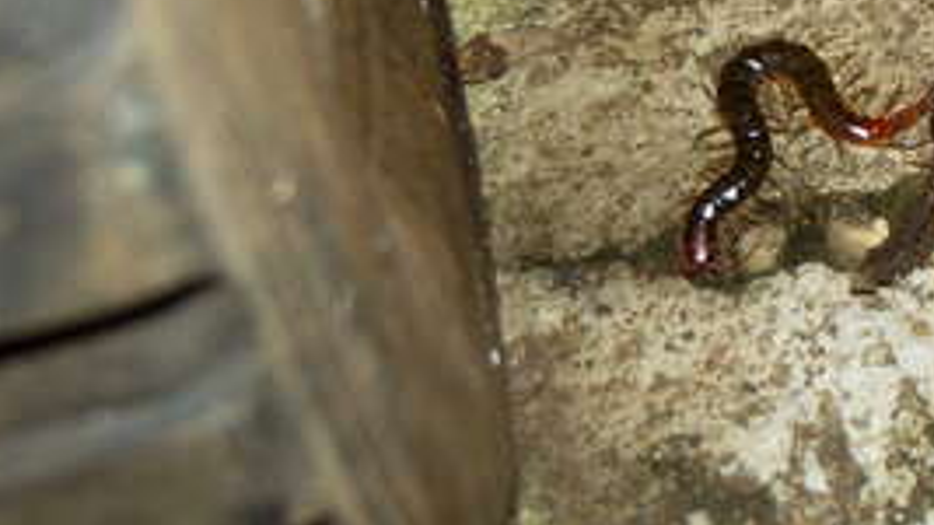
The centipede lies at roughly 60.1cm from the camera.
